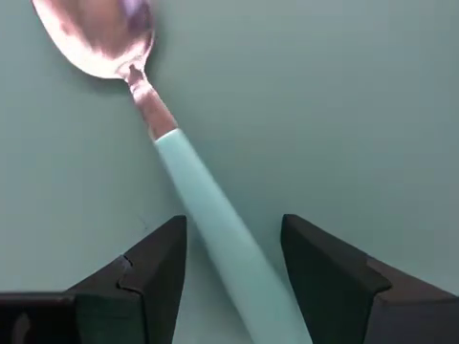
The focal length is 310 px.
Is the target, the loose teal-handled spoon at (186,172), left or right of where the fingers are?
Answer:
Left
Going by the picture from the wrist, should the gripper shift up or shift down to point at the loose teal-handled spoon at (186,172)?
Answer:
Up
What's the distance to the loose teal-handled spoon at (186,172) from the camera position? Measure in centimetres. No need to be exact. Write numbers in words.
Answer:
Ten centimetres
